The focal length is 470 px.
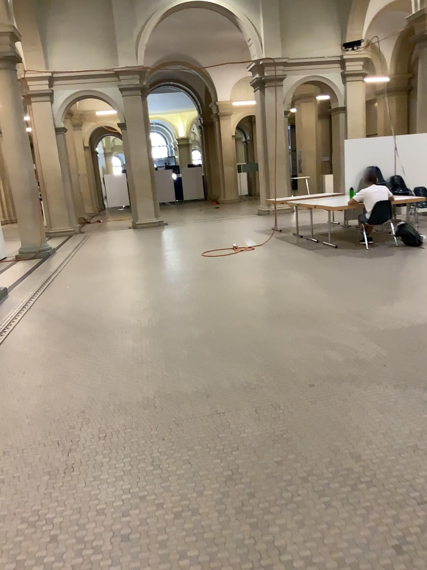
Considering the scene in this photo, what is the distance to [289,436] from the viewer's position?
2674 millimetres

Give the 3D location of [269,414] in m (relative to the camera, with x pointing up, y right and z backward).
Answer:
(-0.84, 0.35, -2.93)

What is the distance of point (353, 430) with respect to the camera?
268 cm

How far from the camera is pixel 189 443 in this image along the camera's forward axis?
2695 millimetres

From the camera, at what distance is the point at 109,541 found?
2018 mm

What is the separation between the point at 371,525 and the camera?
1.97 meters

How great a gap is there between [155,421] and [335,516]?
1291mm

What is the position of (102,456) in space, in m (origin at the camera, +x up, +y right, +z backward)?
(-0.99, -0.61, -2.63)

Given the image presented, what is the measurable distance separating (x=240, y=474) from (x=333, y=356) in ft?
5.26

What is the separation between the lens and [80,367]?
3.94 metres

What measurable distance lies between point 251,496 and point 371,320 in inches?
103

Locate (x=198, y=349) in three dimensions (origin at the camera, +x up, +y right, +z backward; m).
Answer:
(-0.61, -0.13, -4.08)

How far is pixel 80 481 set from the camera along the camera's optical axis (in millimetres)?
2432

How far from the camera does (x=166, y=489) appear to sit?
2311mm

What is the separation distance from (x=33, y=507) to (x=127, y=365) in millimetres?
1670

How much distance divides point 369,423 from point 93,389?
194cm

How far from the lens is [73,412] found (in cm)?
318

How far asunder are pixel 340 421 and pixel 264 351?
1.20m
